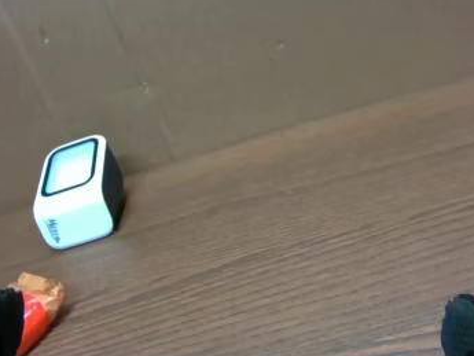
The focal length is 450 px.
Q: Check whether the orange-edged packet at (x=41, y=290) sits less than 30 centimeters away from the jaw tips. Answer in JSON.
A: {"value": false}
